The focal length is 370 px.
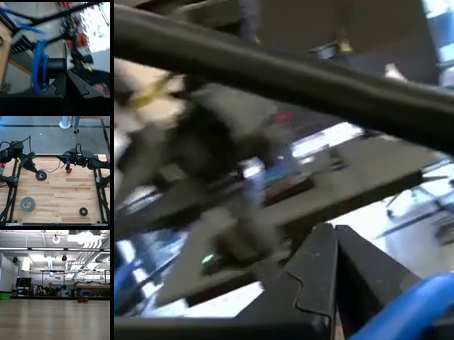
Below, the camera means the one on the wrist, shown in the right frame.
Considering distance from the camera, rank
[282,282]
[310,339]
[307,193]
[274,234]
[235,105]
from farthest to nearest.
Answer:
[307,193] → [274,234] → [235,105] → [282,282] → [310,339]

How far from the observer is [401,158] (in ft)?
3.251

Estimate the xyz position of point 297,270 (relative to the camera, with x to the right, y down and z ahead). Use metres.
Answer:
(0.003, 0.020, 0.074)

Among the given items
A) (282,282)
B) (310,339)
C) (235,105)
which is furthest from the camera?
(235,105)

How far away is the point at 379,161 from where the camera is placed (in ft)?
3.415

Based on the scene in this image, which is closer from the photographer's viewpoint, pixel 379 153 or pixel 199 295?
pixel 199 295

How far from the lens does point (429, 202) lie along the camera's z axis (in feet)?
10.097

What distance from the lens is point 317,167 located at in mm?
1160

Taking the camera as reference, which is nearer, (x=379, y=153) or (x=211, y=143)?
(x=211, y=143)

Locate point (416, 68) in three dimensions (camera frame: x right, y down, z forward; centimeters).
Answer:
(125.7, -95.8, 346.7)

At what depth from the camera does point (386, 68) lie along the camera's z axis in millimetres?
3460

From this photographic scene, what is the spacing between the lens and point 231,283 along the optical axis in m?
0.907

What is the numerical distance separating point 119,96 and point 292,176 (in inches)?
34.82

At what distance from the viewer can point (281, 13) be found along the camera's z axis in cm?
332.3

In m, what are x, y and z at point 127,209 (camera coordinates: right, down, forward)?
(-0.097, 0.024, 0.233)

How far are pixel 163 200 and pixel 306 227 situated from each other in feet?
2.217

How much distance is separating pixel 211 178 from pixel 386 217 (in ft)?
10.030

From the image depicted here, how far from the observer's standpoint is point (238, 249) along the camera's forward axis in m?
0.290

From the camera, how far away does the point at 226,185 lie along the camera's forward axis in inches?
10.48

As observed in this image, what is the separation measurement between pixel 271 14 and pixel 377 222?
205.2 cm

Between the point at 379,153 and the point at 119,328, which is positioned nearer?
the point at 119,328

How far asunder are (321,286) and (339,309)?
0.99 inches

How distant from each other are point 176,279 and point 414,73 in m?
3.145
